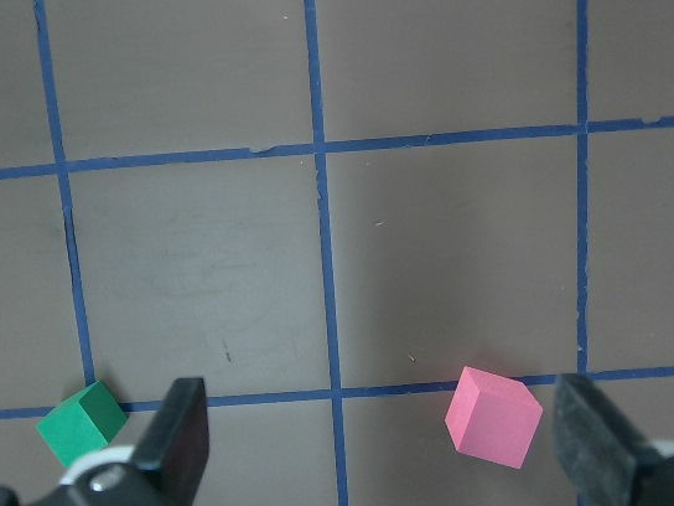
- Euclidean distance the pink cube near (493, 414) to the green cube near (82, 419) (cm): 36.3
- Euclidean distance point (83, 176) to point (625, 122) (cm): 49.6
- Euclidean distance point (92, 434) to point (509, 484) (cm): 40.4
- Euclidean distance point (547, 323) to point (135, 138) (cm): 42.1
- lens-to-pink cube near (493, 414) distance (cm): 49.8
